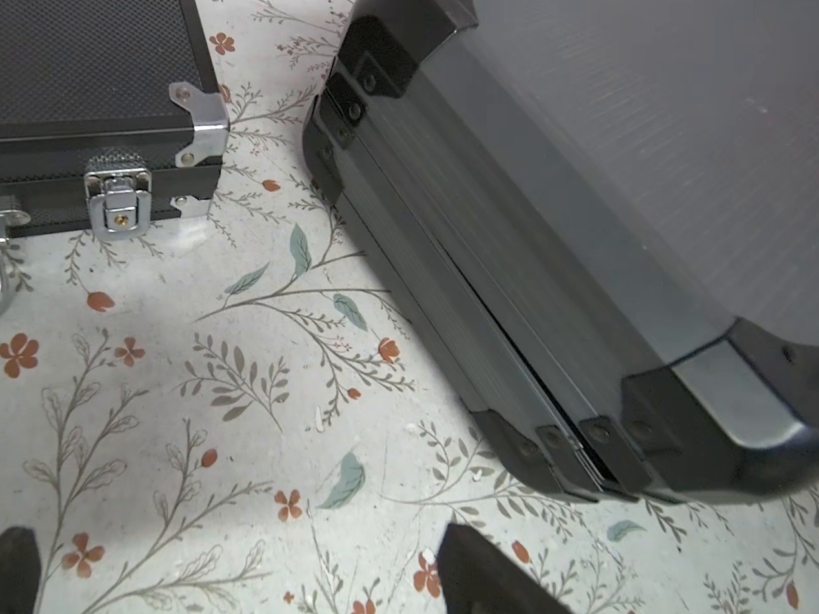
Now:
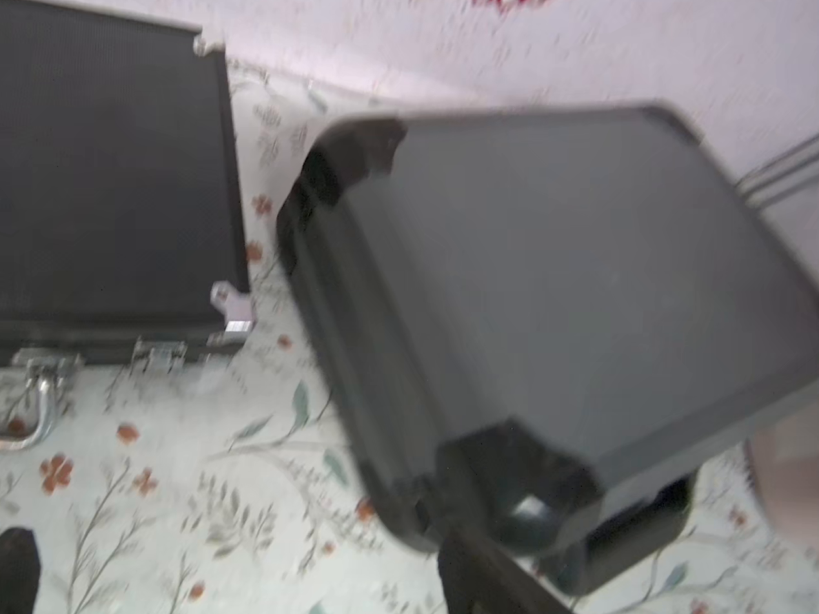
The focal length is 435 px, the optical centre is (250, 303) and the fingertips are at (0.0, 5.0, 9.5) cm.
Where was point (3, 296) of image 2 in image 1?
out of view
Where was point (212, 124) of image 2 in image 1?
out of view
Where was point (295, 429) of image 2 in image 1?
[298, 276]
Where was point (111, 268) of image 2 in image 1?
[35, 80]
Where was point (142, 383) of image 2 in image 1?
[108, 245]
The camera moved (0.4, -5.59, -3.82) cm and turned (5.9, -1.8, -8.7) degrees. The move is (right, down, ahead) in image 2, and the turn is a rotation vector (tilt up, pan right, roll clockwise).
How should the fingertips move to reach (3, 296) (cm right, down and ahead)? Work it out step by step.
In image 1: out of view, so can't triangulate
Depth: about 19.1 cm
Right of the camera = (x - centre x) * depth / focal length = (3 - 250) * 19.1 / 435 = -10.8 cm
Down from the camera = (y - centre y) * depth / focal length = (296 - 303) * 19.1 / 435 = -0.3 cm
From the fingertips = (right, down, depth) - fingertips = (-10.8, -0.3, 19.1) - (0.0, 5.0, 9.5) = (-10.8, -5.3, 9.6) cm
Is that point where the fingertips would close? no
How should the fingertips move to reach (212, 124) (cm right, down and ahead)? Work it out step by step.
In image 1: out of view, so can't triangulate
Depth: about 25.9 cm
Right of the camera: about -2.3 cm
Down from the camera: about -10.0 cm
From the fingertips = (right, down, depth) - fingertips = (-2.3, -10.0, 25.9) - (0.0, 5.0, 9.5) = (-2.3, -15.0, 16.4) cm
Is that point where the fingertips would close? no
